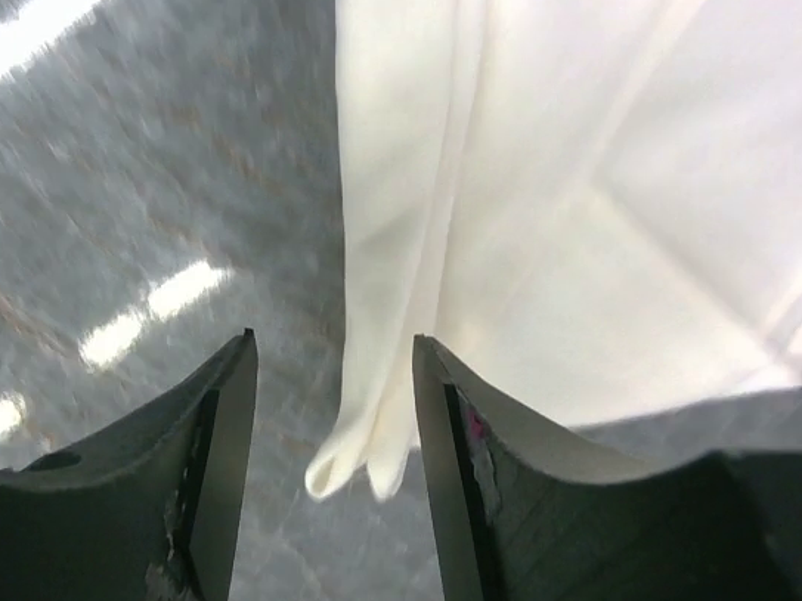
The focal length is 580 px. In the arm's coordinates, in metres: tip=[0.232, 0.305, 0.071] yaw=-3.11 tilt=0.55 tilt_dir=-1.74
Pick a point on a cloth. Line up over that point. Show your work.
Cloth: at (578, 93)
Spot straight below the gripper: (314, 271)
Gap right in the picture ≈ 0.090 m
Gap up in the picture ≈ 0.060 m
Picture right, in the arm's axes = (cos(yaw), sin(yaw)) = (cos(-3.11), sin(-3.11)) = (-1.000, -0.032)
Picture up, in the arm's axes = (-sin(yaw), cos(yaw)) = (0.032, -1.000)
Move = gap right × picture right + gap up × picture up = 0.090 × (-1.000, -0.032) + 0.060 × (0.032, -1.000) = (-0.088, -0.063) m
Target = tip + move = (0.232, 0.305) + (-0.088, -0.063) = (0.144, 0.242) m
Length of the move = √((-0.088)² + (-0.063)²) = 0.108 m
Lined up already (within 0.02 m)? 0.108 ≥ 0.02, so no
